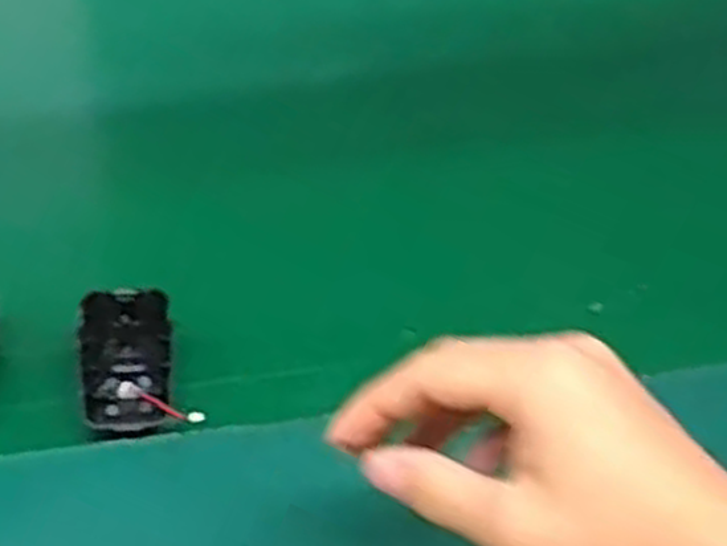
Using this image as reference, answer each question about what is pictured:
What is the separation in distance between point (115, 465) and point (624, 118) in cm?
50.9

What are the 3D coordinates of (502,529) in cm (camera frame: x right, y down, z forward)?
(4.2, 7.7, 31.8)

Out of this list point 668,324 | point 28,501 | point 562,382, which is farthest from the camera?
point 668,324

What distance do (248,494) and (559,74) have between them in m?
0.480

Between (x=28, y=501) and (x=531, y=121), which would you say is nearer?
(x=28, y=501)

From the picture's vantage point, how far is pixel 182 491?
494 millimetres

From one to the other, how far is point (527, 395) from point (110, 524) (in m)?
0.246

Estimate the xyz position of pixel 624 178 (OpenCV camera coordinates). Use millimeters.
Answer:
(199, -72, 827)

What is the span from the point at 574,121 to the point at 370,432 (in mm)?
529

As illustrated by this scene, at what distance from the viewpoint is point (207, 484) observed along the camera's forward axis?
19.49 inches

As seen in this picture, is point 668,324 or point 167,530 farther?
point 668,324

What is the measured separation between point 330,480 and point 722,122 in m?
0.476

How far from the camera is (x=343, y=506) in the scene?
48.4 cm

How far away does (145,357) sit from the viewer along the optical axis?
1.694 ft

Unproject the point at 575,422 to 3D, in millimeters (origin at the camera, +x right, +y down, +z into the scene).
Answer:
(63, 45, 320)

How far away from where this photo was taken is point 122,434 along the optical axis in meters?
0.499

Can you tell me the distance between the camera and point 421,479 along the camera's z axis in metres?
0.343

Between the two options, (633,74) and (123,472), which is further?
(633,74)

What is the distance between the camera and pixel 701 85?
2.709 ft

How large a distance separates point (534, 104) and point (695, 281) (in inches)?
7.18

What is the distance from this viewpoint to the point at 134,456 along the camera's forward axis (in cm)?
49.5

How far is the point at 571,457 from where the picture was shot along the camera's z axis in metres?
0.316

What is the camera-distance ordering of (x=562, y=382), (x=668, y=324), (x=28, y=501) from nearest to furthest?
(x=562, y=382) → (x=28, y=501) → (x=668, y=324)
